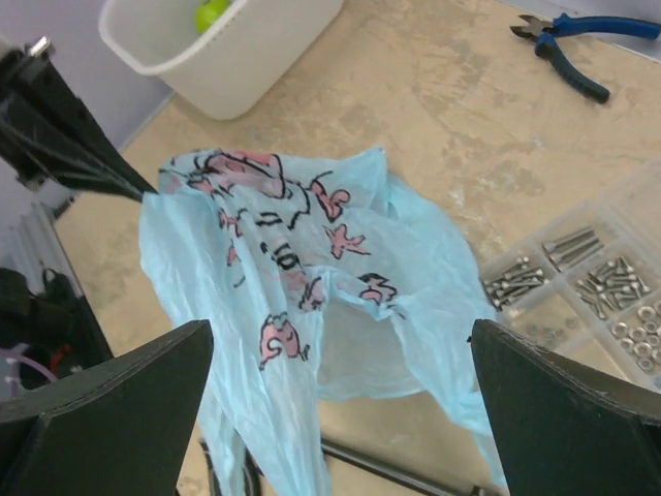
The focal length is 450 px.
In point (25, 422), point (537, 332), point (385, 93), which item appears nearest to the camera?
point (25, 422)

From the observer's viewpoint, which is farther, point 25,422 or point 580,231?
point 580,231

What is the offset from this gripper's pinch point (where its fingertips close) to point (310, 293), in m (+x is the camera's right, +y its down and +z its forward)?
(-0.018, 0.006, 0.186)

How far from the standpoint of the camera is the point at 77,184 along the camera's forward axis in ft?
1.236

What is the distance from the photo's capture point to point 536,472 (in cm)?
9.6

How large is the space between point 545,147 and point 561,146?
0.015 m

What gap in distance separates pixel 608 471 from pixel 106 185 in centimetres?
38.9

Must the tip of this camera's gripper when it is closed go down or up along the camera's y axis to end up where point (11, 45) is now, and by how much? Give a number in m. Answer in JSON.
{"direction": "up", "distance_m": 0.165}

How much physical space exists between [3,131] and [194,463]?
1.270 feet

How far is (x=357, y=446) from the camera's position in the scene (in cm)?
44.2

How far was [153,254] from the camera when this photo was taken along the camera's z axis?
1.078 ft

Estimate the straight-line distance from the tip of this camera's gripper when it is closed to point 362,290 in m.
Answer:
0.240

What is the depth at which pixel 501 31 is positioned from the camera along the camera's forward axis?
0.557 m

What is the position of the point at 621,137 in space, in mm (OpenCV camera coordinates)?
(297, -112, 445)

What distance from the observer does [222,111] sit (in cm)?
67.6

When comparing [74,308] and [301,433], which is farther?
[74,308]

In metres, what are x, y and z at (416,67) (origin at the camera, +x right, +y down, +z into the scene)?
(0.115, -0.239, 0.592)

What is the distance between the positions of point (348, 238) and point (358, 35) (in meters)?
0.367

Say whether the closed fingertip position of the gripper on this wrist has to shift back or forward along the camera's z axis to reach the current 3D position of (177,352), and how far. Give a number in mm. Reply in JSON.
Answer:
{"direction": "back", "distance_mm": 29}

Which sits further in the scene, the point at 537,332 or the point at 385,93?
the point at 385,93

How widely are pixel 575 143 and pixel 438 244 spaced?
0.606ft

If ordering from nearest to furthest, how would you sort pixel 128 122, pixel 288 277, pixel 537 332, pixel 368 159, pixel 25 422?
pixel 25 422 → pixel 288 277 → pixel 537 332 → pixel 368 159 → pixel 128 122

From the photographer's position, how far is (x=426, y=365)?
0.337 metres

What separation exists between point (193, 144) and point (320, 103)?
0.224 m

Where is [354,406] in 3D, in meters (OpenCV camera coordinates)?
(0.025, 0.163, 0.458)

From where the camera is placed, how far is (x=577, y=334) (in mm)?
395

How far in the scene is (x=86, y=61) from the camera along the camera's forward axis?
751 millimetres
